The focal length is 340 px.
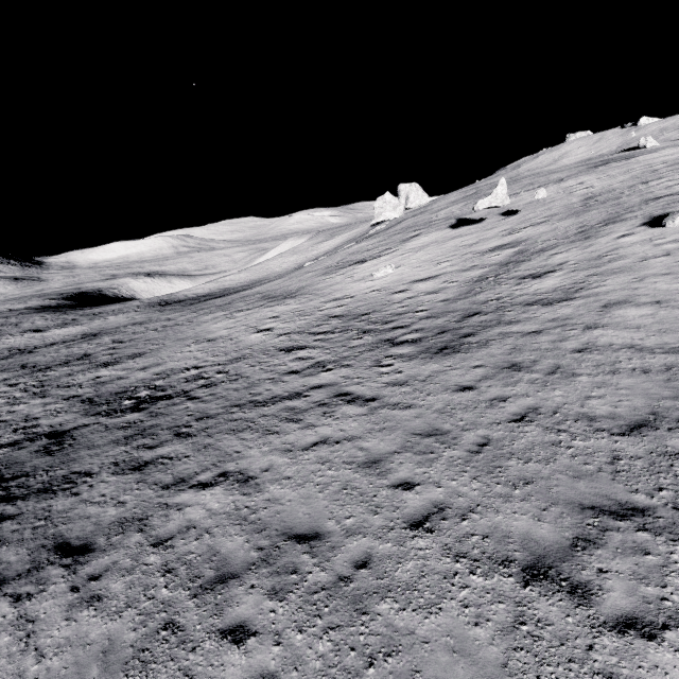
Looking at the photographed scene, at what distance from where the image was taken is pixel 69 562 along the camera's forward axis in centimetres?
786

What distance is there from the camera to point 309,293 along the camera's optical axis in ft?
102

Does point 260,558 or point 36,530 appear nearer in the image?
point 260,558

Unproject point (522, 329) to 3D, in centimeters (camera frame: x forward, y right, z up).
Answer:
(1343, 724, 40)

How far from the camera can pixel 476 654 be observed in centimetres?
464

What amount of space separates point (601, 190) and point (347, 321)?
2509 centimetres

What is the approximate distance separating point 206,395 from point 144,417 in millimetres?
2624

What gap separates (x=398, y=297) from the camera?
859 inches

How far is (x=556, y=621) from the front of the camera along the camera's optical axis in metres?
4.77

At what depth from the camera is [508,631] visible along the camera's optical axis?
15.7 feet

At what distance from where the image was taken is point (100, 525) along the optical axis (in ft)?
29.0

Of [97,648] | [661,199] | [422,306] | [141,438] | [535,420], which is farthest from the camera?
[661,199]

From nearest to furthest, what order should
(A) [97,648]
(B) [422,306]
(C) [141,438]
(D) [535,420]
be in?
(A) [97,648] < (D) [535,420] < (C) [141,438] < (B) [422,306]

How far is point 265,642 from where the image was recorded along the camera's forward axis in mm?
5367

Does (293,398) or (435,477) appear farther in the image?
(293,398)

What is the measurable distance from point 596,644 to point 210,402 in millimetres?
13682

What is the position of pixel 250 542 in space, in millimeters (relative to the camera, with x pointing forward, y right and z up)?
(7266, -1896, -4348)

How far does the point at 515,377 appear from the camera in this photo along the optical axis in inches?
420

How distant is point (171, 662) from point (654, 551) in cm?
779

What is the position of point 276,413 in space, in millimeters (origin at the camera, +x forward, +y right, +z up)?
(12406, -2307, -2694)

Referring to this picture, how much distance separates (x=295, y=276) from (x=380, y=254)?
1201 centimetres

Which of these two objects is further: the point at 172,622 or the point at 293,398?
the point at 293,398

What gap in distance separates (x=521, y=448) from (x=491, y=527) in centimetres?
240
